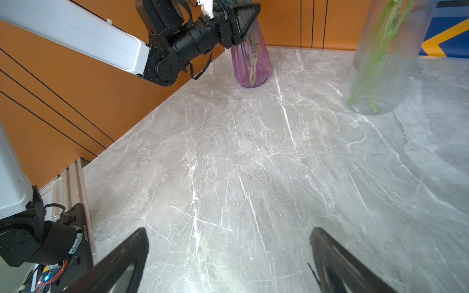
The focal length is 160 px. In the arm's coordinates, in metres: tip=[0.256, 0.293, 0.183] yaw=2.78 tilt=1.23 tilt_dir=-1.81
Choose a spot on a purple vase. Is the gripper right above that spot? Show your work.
Purple vase: at (250, 55)
Spot straight below the gripper: (269, 272)
Offset right in the picture ≈ 0.036 m, after correcting for the viewing angle (in raw pixels, the point is left of the landing spot)
Offset up in the picture ≈ 0.397 m
Picture right, in the arm's axes = (cos(yaw), sin(yaw)) = (cos(2.78), sin(2.78)) = (-0.935, 0.354)
Picture up, in the arm's axes = (-sin(yaw), cos(yaw)) = (-0.354, -0.935)
Move = offset right × picture right + offset up × picture up = 0.036 × (-0.935, 0.354) + 0.397 × (-0.354, -0.935) = (-0.174, -0.358) m
Target = tip + move = (0.256, 0.293) + (-0.174, -0.358) = (0.082, -0.065) m
Length of the move = √((-0.174)² + (-0.358)²) = 0.398 m
Lined up (within 0.02 m)? 0.398 ≥ 0.02, so no
